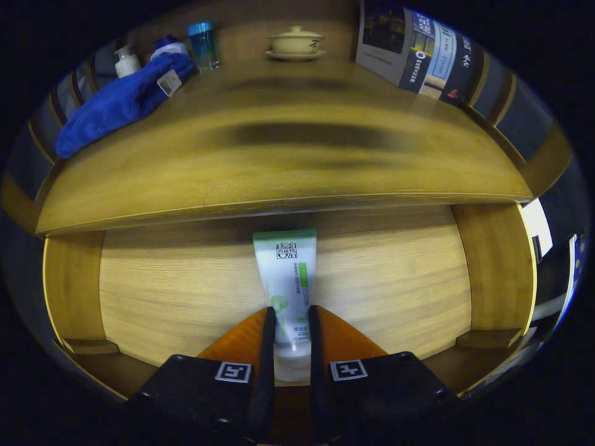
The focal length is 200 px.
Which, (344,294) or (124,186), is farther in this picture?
(344,294)

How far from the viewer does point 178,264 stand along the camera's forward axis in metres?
0.186

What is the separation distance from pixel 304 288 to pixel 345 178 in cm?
9.2

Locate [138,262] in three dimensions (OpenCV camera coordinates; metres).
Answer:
(-0.191, 0.053, 0.184)

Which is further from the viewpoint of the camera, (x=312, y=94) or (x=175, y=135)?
(x=312, y=94)

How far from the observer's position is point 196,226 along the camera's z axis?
0.678ft

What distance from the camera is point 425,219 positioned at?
0.217 m

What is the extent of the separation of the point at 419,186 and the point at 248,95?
0.501ft

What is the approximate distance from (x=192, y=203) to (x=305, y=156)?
62mm

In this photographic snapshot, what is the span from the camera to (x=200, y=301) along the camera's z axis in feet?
0.556

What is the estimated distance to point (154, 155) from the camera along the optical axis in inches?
4.11

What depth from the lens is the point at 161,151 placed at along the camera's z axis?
0.106 metres

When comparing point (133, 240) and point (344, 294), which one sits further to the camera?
point (133, 240)

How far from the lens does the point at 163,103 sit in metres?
0.146

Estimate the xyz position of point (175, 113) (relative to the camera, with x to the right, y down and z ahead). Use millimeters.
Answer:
(-108, -115, 130)

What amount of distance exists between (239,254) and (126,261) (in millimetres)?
159

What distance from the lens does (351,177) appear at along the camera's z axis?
0.306ft
